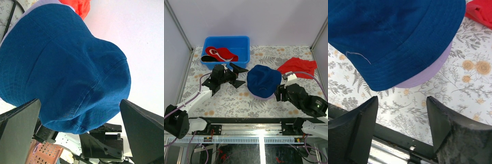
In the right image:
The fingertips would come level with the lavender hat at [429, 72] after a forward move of 4.4 in.
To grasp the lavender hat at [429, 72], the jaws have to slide right.
